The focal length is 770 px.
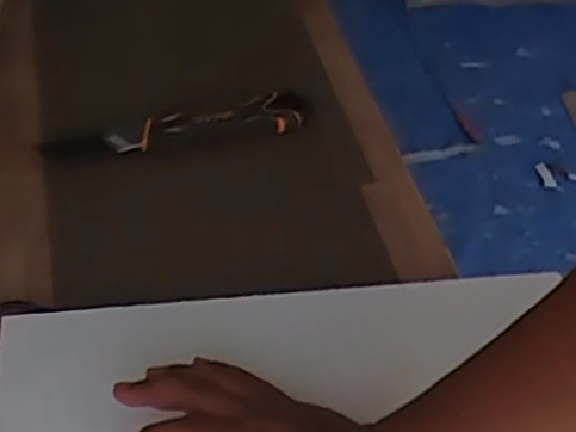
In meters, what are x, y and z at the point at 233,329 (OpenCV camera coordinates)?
(-0.041, 0.084, 0.572)

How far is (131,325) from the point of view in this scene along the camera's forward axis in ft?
1.84

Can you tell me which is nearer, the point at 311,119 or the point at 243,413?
the point at 243,413

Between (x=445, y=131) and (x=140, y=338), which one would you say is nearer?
(x=140, y=338)

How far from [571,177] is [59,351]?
1304 mm

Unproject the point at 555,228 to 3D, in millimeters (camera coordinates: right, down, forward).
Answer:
(524, 25, 1557)

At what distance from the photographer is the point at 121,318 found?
21.91 inches

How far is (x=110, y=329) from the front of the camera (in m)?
0.56

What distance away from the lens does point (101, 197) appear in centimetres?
64.3

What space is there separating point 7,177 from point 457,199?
3.529 ft

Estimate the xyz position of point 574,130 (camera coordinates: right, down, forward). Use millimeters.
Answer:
(606, -181, 1688)

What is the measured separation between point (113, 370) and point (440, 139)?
1.16 metres

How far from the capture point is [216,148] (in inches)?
26.96

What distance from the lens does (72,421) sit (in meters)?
0.58

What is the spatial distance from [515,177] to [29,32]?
1.11 metres

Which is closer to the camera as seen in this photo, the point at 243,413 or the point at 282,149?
the point at 243,413

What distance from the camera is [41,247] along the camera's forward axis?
636 millimetres

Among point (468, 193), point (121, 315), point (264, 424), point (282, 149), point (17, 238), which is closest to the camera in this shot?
point (264, 424)

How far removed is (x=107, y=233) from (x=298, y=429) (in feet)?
0.94

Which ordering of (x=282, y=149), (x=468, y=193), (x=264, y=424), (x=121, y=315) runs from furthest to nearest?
(x=468, y=193) > (x=282, y=149) > (x=121, y=315) > (x=264, y=424)

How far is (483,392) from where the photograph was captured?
0.44 metres

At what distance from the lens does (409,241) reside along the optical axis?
67.9cm

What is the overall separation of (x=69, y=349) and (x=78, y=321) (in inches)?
0.96
